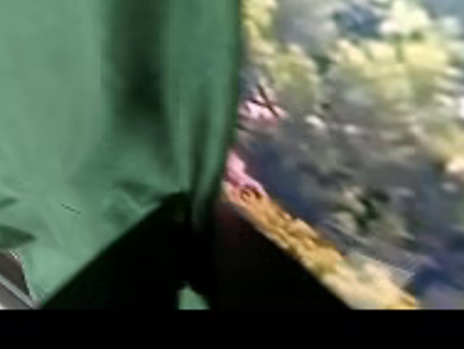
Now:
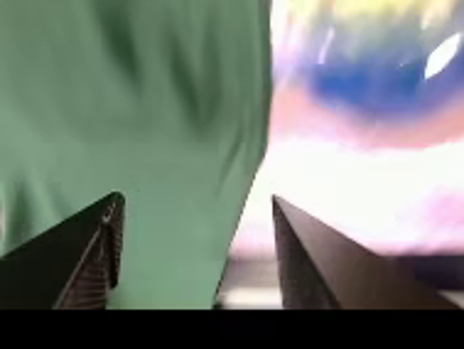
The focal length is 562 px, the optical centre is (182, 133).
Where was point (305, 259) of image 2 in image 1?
on the gripper
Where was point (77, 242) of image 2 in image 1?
on the gripper
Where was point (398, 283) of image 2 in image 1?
on the gripper
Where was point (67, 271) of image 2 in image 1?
on the gripper
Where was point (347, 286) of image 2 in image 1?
on the gripper
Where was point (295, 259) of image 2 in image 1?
on the gripper
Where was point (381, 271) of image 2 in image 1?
on the gripper
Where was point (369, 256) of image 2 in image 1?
on the gripper
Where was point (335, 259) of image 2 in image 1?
on the gripper
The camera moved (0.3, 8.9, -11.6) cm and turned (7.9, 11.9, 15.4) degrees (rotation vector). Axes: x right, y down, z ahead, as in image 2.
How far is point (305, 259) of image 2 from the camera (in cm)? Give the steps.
In image 1: it moves with the camera, so can't triangulate
Depth by eye ~ 16.4 cm
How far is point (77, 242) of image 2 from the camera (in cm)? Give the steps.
In image 1: it moves with the camera, so can't triangulate
Depth by eye ~ 15.7 cm
